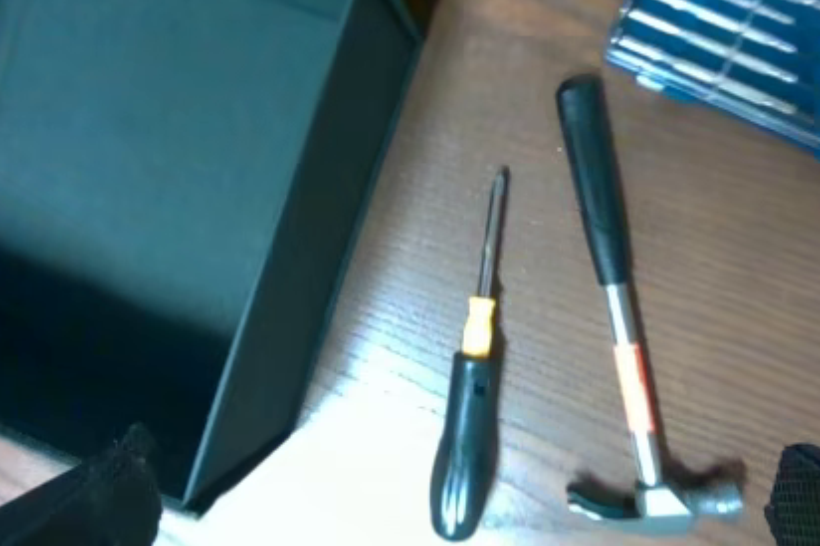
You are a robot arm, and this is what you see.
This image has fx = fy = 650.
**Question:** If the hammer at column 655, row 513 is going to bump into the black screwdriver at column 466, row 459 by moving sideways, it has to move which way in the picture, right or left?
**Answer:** Left.

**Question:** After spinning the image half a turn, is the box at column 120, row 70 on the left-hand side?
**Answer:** No.

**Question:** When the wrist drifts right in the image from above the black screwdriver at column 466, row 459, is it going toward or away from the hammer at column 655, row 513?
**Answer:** Toward.

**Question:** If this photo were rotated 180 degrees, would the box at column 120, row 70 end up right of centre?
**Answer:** Yes.

